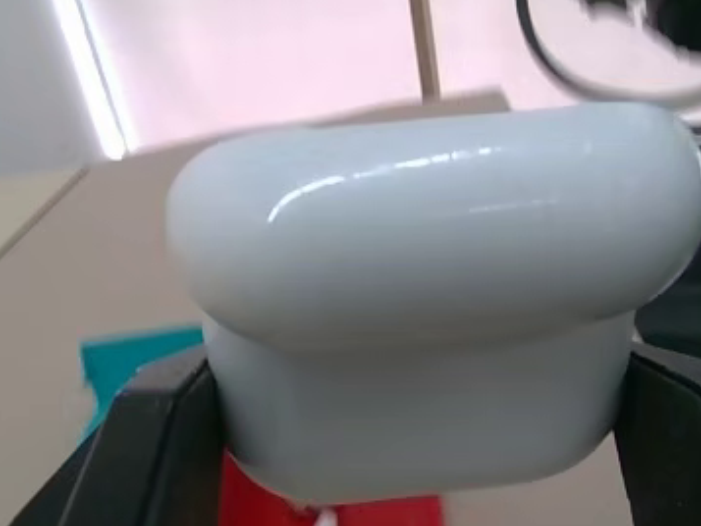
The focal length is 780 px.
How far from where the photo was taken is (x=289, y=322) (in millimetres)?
74

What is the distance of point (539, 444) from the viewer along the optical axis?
0.091m

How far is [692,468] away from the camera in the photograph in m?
0.075

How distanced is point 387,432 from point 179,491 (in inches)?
1.05

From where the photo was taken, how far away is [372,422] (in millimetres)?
88

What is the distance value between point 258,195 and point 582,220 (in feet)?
0.096

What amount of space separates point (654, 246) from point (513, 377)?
0.89 inches

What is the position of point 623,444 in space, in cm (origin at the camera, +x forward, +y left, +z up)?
(9.1, -3.2, -2.2)

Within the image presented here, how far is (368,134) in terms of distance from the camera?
77mm

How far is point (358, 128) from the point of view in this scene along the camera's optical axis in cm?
7.9

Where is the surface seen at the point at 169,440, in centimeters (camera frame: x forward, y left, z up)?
(7.2, 1.7, -1.7)

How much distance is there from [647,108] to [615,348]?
27mm

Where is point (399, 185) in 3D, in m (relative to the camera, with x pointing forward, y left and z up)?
(0.072, -0.004, 0.007)

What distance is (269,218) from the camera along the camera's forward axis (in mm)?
71

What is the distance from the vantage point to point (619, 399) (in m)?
0.090

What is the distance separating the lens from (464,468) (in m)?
0.091

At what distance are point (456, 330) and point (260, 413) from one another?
25 millimetres
